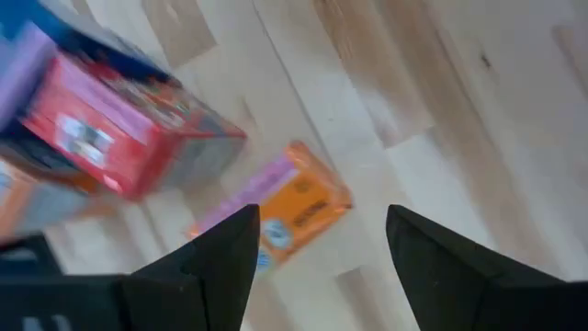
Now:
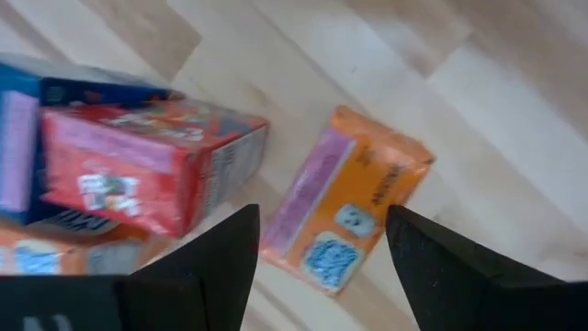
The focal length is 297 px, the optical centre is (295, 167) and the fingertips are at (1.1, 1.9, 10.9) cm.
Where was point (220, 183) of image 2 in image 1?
[183, 169]
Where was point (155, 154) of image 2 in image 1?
[137, 123]
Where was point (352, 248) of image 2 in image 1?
[266, 255]
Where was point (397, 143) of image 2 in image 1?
[329, 184]
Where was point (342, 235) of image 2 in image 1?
[262, 242]
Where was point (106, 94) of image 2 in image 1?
[113, 58]
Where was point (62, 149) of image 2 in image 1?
[57, 88]
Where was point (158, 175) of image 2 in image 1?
[131, 141]
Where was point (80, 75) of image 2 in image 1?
[98, 36]
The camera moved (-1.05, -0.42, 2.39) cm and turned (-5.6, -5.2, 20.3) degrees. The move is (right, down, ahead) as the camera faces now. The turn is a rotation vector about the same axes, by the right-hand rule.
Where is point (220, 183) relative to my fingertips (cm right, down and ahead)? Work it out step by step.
Match in image 1: (183, 169)
Lens distortion: small
With the camera's turn undone = (183, 169) rotated by (5.6, 5.2, -20.3) degrees = (215, 174)
Disparity in y = 174 - 183 = -9 px, too small to triangulate
Depth ≈ 15.5 cm
Right of the camera = (x - centre x) · depth / focal length = (220 - 295) · 15.5 / 297 = -3.9 cm
Down from the camera = (y - centre y) · depth / focal length = (183 - 167) · 15.5 / 297 = 0.8 cm
Offset = (right, down, depth) - fingertips = (-3.9, 0.8, 15.5) - (1.1, 1.9, 10.9) = (-5.0, -1.1, 4.6) cm
If I closed now, would that point be between the fingertips? no
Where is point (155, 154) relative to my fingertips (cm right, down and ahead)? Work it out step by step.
Match in image 1: (137, 123)
Lens distortion: small
With the camera's turn undone = (137, 123) rotated by (5.6, 5.2, -20.3) degrees = (158, 148)
Disparity in y = 148 - 154 = -6 px, too small to triangulate
Depth ≈ 12.1 cm
Right of the camera = (x - centre x) · depth / focal length = (155 - 295) · 12.1 / 297 = -5.7 cm
Down from the camera = (y - centre y) · depth / focal length = (154 - 167) · 12.1 / 297 = -0.5 cm
Offset = (right, down, depth) - fingertips = (-5.7, -0.5, 12.1) - (1.1, 1.9, 10.9) = (-6.8, -2.4, 1.2) cm
If I closed now, would that point be between the fingertips? no
